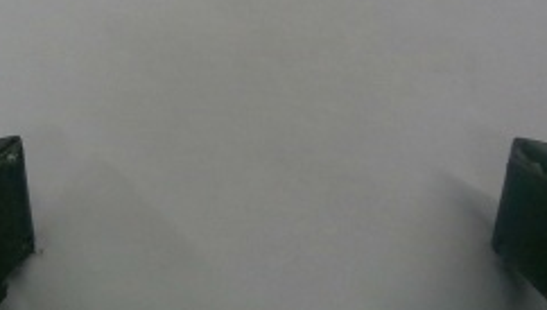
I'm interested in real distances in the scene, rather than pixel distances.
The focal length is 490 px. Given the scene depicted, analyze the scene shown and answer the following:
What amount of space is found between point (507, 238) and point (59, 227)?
9.0 cm

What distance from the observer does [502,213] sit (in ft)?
0.30

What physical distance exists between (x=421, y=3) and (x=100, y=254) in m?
0.10

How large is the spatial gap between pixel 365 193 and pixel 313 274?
0.02m

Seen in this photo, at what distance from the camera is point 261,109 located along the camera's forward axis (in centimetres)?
12.1

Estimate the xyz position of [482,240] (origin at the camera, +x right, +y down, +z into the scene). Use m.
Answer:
(0.046, 0.019, 0.117)

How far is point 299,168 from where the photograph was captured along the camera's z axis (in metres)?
0.12

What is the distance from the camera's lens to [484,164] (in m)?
0.12

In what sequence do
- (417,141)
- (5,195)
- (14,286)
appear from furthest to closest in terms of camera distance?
1. (417,141)
2. (14,286)
3. (5,195)

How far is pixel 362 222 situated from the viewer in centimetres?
11.5

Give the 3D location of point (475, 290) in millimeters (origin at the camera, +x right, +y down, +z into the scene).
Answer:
(43, 29, 113)

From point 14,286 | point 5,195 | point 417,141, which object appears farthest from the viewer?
point 417,141

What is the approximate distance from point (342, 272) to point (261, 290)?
1.8cm

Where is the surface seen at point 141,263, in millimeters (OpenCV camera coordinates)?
(-29, 24, 107)

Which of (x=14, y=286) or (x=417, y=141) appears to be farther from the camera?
(x=417, y=141)

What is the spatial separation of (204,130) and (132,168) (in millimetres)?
19

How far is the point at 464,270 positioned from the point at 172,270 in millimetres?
64

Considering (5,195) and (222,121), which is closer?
(5,195)

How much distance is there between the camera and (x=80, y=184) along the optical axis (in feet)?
0.36

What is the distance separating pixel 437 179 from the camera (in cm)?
12.0

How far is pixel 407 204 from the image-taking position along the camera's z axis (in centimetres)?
11.8

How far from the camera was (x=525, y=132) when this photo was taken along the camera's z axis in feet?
0.41

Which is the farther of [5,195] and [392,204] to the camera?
[392,204]
